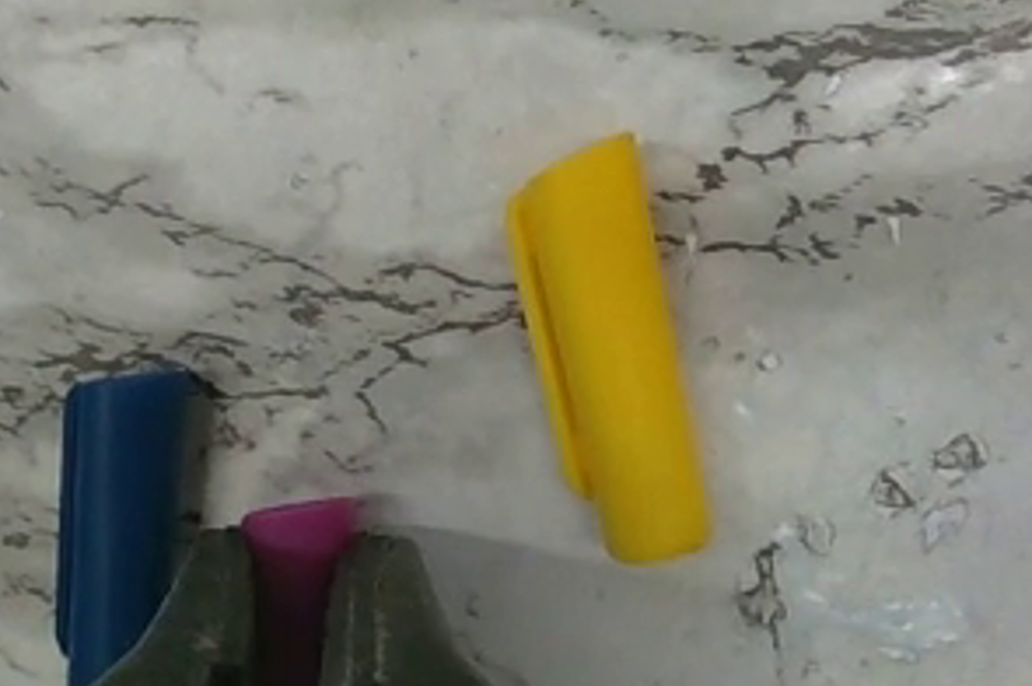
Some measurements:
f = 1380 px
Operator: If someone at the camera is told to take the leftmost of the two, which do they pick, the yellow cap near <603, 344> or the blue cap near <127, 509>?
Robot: the blue cap
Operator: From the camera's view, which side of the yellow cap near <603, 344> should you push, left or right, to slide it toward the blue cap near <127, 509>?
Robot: right
